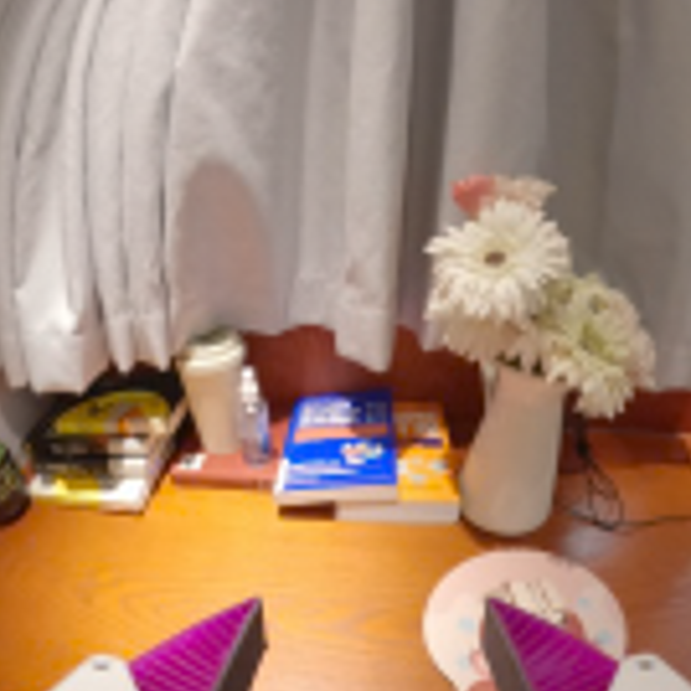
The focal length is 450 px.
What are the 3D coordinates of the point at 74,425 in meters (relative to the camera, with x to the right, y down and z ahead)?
(-0.394, 0.097, 0.563)

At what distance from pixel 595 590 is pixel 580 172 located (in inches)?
21.01

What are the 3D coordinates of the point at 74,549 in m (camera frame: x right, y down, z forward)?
(-0.352, 0.239, 0.455)

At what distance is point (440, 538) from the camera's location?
1.590 feet

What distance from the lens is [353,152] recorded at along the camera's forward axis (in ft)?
1.361

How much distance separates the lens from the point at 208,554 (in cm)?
46.4

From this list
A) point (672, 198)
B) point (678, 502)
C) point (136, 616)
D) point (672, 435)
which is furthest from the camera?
point (672, 435)

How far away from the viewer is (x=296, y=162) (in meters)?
0.538

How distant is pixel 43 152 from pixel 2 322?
0.202 meters

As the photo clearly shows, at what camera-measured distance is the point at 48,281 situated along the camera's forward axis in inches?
16.48

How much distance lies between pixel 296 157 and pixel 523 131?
0.893 ft

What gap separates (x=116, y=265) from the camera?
0.435 meters

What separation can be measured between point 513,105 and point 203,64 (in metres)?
0.318

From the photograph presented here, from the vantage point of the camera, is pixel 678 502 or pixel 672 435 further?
pixel 672 435

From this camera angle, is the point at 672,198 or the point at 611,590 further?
the point at 672,198

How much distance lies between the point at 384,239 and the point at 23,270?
0.406 m

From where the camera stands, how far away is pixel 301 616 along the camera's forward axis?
391mm

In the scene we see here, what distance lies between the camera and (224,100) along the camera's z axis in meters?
0.401

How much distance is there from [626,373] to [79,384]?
55.0 centimetres

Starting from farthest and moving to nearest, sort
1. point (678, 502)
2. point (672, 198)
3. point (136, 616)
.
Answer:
point (678, 502)
point (672, 198)
point (136, 616)

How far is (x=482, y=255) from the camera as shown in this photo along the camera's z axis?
36.5 cm

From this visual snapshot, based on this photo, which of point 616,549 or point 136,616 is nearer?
point 136,616

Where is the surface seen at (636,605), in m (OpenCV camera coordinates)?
(0.333, 0.278, 0.366)
